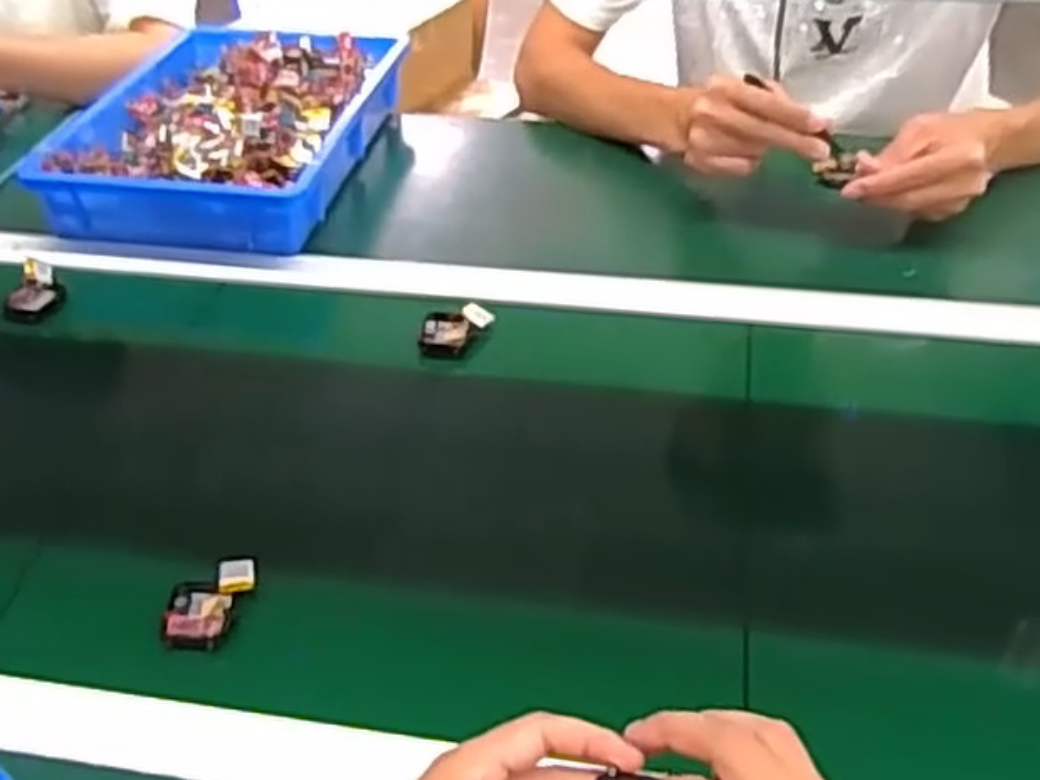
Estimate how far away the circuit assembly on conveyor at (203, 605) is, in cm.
62.3
